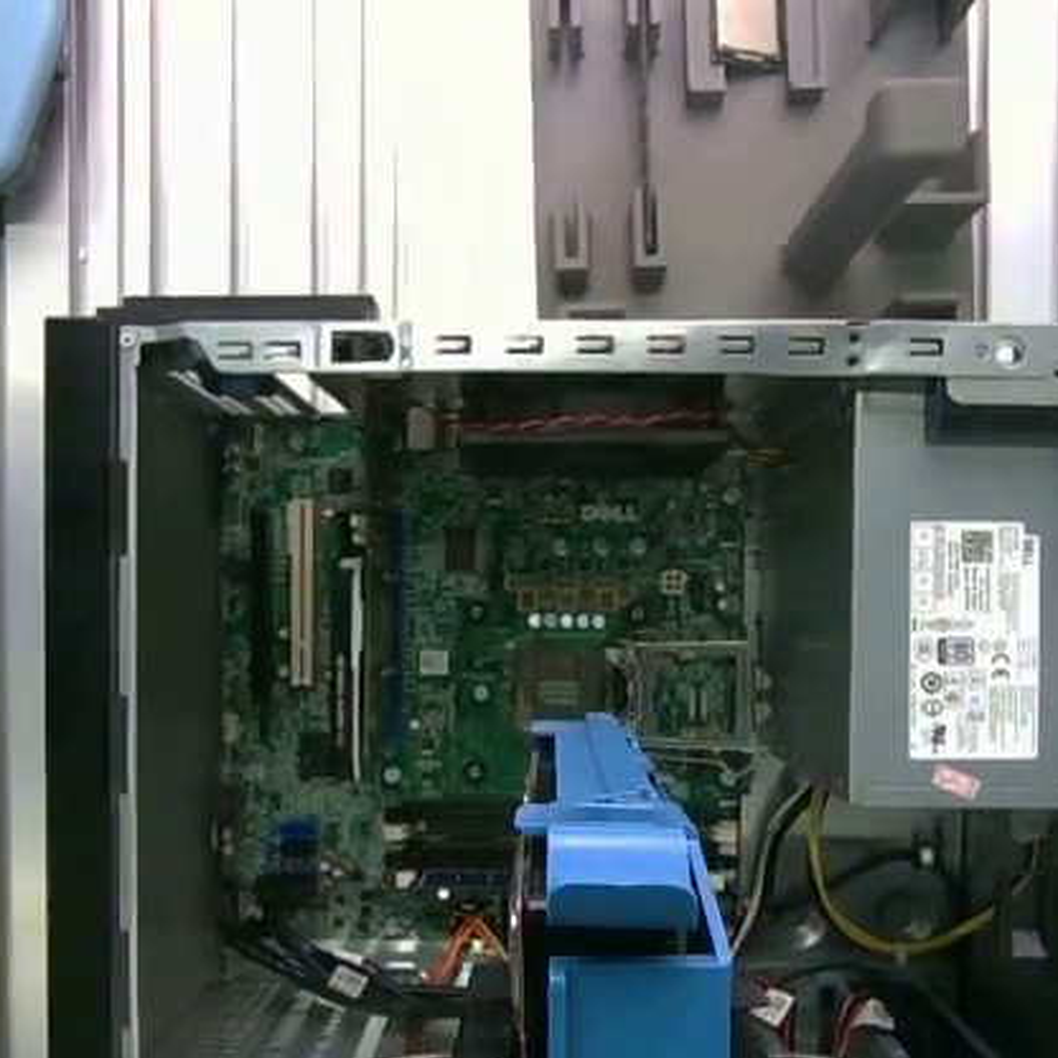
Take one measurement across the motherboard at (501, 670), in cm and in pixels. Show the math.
Real span ≈ 24.5 cm
Endpoints: (226, 668), (757, 672)
Span in pixels = √((757 − 226)² + (672 − 668)²) = 531 px
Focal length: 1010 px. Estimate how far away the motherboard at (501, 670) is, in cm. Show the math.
Depth = focal length × real span / span in pixels = 1010 × 24.5 / 531 = 46.6 cm
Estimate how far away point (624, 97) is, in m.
0.48
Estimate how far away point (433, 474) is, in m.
0.47
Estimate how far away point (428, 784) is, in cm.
47.3
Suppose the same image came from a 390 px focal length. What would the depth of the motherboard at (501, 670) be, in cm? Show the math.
Depth = focal length × real span / span in pixels = 390 × 24.5 / 531 = 18.0 cm
